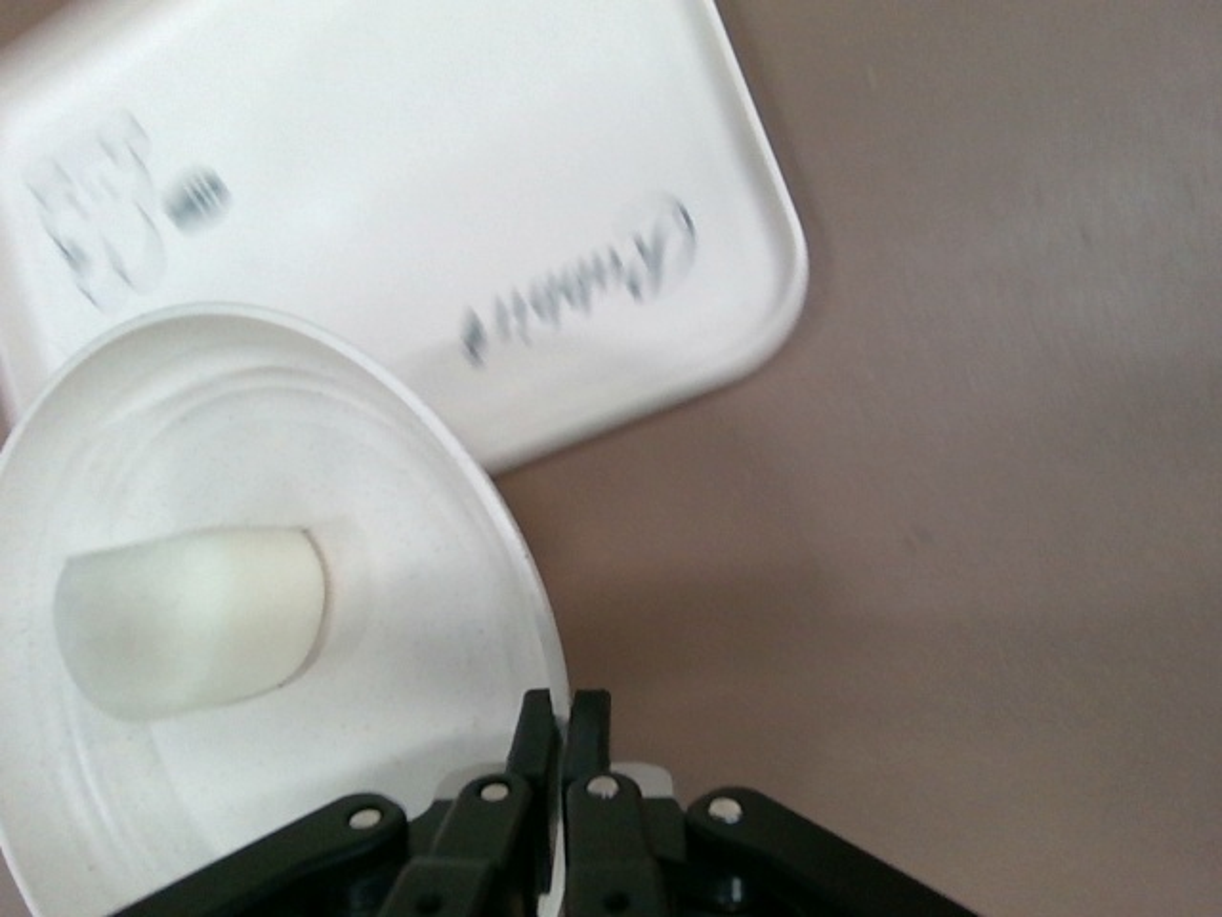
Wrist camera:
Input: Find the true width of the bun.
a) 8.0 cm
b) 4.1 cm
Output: b
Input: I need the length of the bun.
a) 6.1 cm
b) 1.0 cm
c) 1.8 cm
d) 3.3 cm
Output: a
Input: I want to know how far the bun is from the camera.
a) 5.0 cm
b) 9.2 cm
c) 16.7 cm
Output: c
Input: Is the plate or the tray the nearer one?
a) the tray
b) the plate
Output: b
